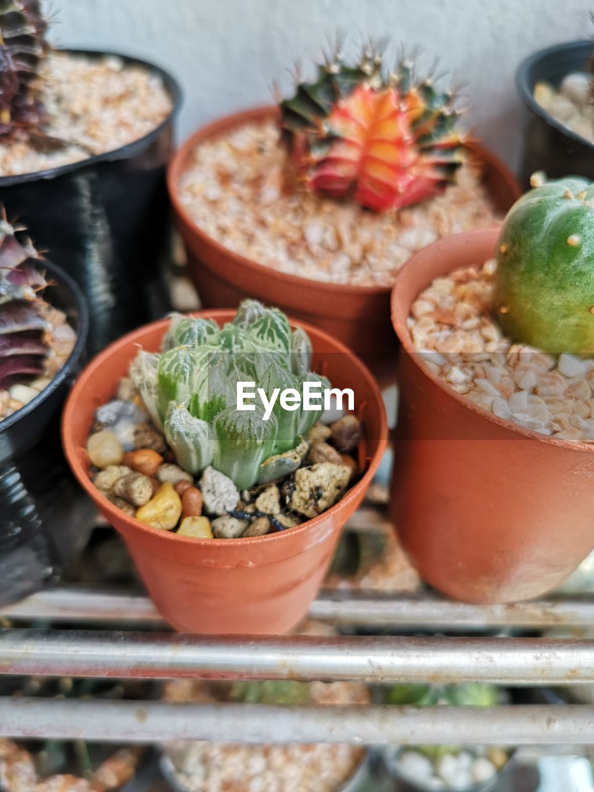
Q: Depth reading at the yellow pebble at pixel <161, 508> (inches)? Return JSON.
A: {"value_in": 8}
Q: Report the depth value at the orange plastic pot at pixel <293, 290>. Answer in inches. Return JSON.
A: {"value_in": 9}
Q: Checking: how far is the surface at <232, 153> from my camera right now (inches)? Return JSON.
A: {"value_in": 11}
